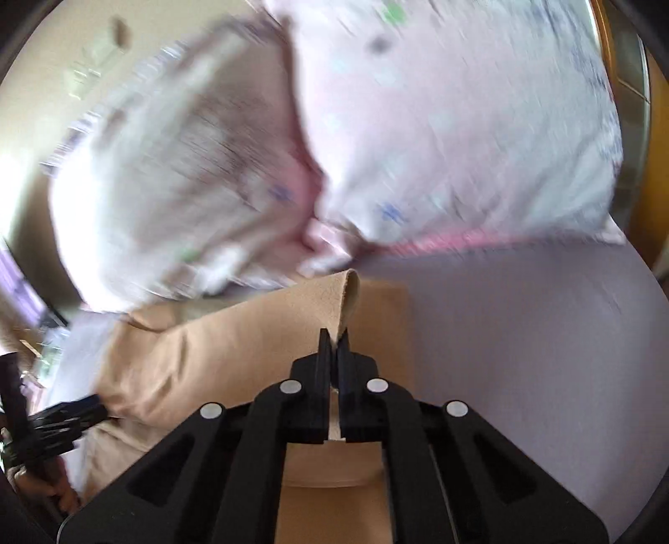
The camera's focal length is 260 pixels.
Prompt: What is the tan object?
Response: It is a piece of folded cloth or clothing.

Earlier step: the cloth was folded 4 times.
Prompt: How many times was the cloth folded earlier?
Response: 4 times

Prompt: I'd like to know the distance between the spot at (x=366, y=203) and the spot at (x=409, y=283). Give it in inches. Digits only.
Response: 3.6

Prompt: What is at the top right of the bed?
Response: It is a pillow in a pale patterned cover.

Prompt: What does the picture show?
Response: A black gripper holds a tan cloth on a bed with a greyish-lilac sheet and two patterned pillows, while another black gripper is visible at the left.

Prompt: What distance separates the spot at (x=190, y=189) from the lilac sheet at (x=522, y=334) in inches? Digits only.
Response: 13.9

